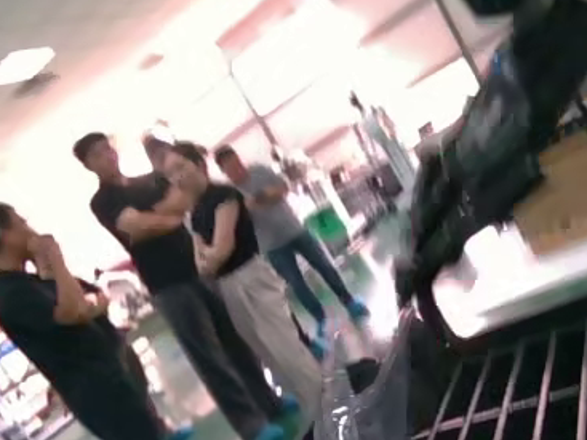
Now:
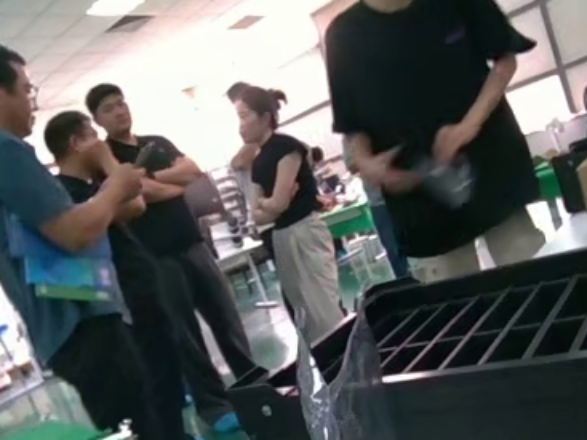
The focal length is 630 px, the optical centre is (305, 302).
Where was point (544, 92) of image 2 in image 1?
[455, 73]
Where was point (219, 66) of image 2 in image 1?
[135, 110]
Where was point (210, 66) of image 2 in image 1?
[125, 111]
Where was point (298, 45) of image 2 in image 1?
[210, 76]
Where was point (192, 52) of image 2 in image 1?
[105, 100]
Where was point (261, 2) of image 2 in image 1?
[163, 41]
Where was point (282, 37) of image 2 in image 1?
[191, 71]
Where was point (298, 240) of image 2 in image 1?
[245, 287]
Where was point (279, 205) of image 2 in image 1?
[221, 254]
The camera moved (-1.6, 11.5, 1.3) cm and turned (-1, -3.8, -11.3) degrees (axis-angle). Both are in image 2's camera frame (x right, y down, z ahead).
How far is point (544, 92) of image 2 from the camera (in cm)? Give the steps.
Match in image 1: (455, 73)
Lens distortion: small
Corrected for the turn = (455, 73) rotated by (1, 3.8, 11.3) degrees = (545, 95)
Shift in y = 95 - 92 = 3 px, too small to triangulate
Estimated depth ≈ 764.1 cm
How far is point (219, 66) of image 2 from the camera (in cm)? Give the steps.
Match in image 1: (135, 110)
Lens distortion: small
Corrected for the turn = (135, 110) rotated by (1, 3.8, 11.3) degrees = (219, 75)
Shift in y = 75 - 66 = 9 px, too small to triangulate
Estimated depth ≈ 786.4 cm
